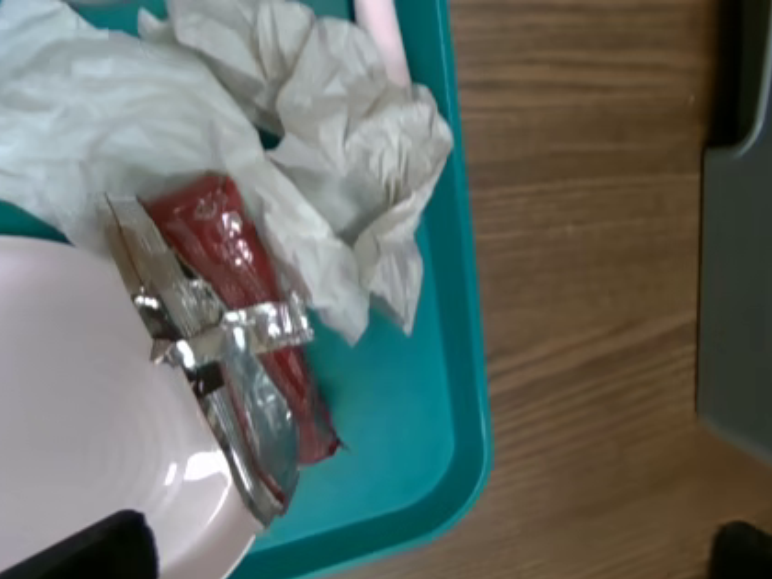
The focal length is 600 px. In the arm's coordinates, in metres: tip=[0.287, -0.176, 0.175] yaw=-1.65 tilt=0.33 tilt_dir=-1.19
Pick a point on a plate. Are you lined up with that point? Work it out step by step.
Plate: at (24, 431)
Going straight down, the gripper lands at: (320, 313)
Offset right in the image ≈ -0.117 m
Offset up in the image ≈ -0.052 m
Image right, in the arm's axes = (cos(yaw), sin(yaw)) = (cos(-1.65), sin(-1.65)) = (-0.079, -0.997)
Image up, in the arm's axes = (-sin(yaw), cos(yaw)) = (0.997, -0.079)
Move = offset right · image right + offset up · image up = -0.117 · (-0.079, -0.997) + (-0.052) · (0.997, -0.079) = (-0.043, 0.121) m
New position = tip + move = (0.287, -0.176) + (-0.043, 0.121) = (0.244, -0.055) m
Length of the move = √((-0.043)² + 0.121²) = 0.128 m
Lined up (within 0.02 m)? 0.128 ≥ 0.02, so no
